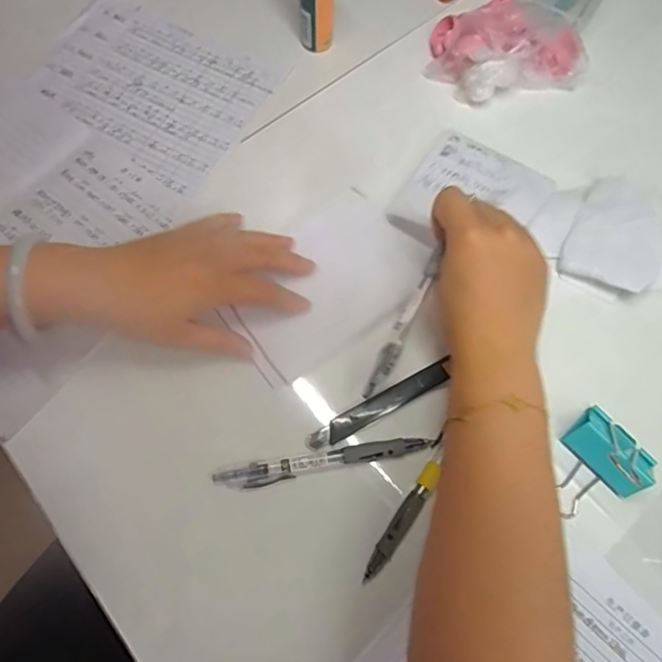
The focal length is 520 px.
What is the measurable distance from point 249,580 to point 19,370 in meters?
0.209

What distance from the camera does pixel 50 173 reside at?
0.407 meters

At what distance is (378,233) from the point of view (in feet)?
1.290

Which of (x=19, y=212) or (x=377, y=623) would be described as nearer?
(x=377, y=623)

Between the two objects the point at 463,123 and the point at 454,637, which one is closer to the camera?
the point at 454,637

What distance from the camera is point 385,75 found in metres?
0.456

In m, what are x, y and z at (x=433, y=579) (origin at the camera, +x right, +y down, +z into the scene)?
(0.049, 0.118, 0.246)

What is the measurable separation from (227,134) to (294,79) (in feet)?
0.273

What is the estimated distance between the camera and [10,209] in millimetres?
397

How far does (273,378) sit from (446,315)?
0.129 metres

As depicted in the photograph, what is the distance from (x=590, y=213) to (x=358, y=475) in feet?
0.856

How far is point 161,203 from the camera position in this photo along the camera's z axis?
40.2 centimetres

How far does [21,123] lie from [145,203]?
0.134 metres

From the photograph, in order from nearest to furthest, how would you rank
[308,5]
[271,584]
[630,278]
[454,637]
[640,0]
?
[454,637]
[271,584]
[630,278]
[308,5]
[640,0]

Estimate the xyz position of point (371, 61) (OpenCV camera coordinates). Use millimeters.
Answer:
(37, -242, 460)

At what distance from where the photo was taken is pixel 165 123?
1.422ft

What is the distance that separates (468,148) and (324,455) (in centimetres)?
26.3

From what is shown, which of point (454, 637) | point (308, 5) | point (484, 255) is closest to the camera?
point (454, 637)

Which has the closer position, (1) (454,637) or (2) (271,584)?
(1) (454,637)

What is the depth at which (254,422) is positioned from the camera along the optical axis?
1.153 ft

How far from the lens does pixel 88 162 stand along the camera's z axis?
0.410 meters

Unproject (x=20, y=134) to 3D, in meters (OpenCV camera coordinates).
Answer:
(-0.256, -0.163, 0.421)

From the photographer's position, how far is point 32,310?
0.299 metres
